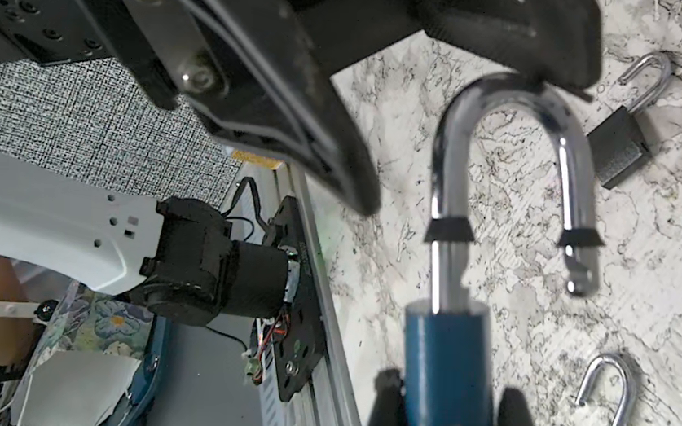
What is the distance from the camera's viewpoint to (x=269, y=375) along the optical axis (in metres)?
0.577

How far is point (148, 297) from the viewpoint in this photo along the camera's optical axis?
50.8 cm

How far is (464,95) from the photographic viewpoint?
0.286 ft

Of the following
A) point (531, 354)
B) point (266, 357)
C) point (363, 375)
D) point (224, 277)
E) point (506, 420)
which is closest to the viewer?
point (506, 420)

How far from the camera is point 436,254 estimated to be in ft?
0.268

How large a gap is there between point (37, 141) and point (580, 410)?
757 mm

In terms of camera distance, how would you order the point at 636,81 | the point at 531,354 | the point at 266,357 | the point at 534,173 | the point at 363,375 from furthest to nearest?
the point at 266,357, the point at 363,375, the point at 534,173, the point at 531,354, the point at 636,81

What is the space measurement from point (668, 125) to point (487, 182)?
0.434 feet

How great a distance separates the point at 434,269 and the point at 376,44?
0.264 feet

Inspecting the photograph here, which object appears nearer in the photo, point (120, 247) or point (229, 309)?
point (120, 247)

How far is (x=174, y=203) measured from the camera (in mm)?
501

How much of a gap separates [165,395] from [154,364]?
0.047 m

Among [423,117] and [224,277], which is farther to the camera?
[224,277]

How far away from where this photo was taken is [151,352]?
92.2 centimetres

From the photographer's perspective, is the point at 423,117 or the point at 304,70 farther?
the point at 423,117

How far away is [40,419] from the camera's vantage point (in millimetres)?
978

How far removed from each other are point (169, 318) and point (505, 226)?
31.5 cm

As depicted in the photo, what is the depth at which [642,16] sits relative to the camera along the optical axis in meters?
0.261

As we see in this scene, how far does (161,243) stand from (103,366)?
51.0 cm

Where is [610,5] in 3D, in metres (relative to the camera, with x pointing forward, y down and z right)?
(0.283, -0.113, 0.157)

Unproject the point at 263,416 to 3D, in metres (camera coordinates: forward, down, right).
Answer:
(0.567, 0.168, -0.062)

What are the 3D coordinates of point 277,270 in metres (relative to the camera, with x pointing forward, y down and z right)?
(0.551, 0.045, -0.053)

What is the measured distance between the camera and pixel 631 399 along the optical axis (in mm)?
234
